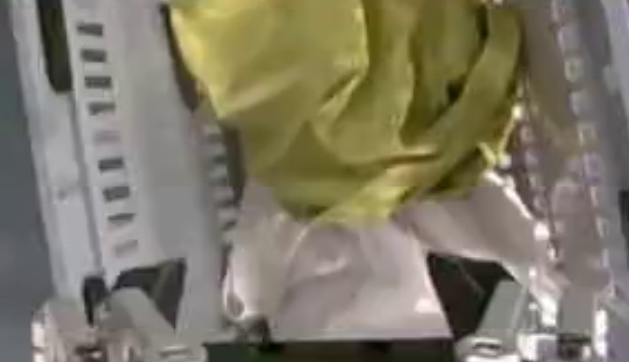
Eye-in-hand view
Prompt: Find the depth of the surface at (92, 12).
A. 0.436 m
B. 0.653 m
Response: A. 0.436 m

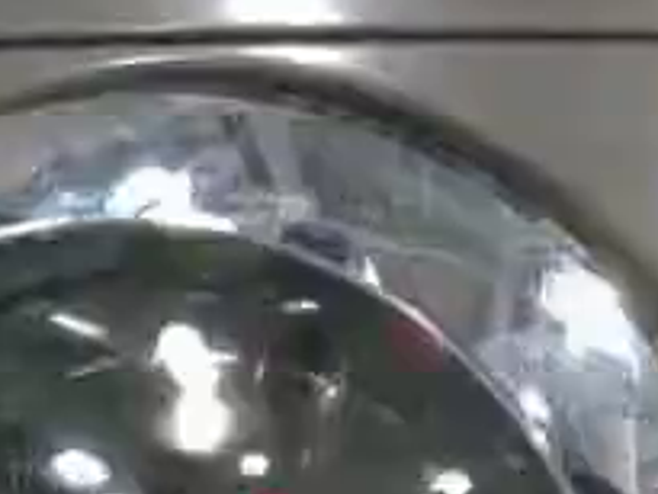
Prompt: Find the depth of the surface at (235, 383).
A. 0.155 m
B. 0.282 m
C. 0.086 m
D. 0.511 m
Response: D. 0.511 m

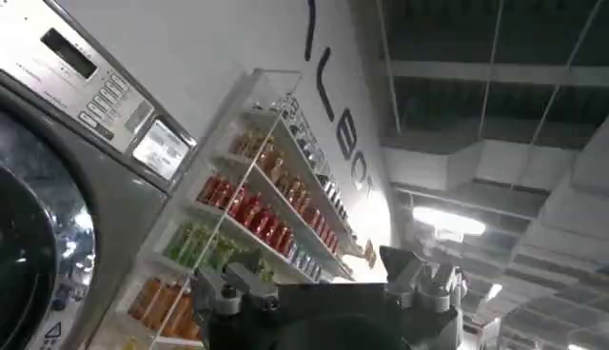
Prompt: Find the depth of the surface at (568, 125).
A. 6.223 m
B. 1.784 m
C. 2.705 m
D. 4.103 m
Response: D. 4.103 m

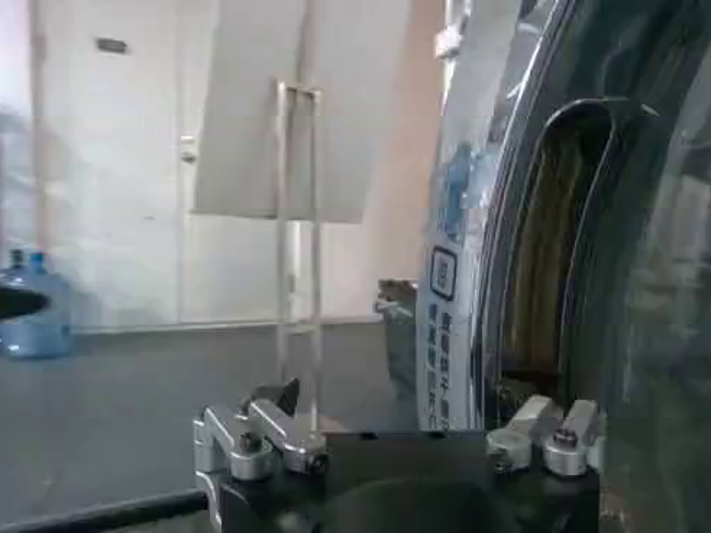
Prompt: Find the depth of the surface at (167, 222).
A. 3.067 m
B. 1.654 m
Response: A. 3.067 m

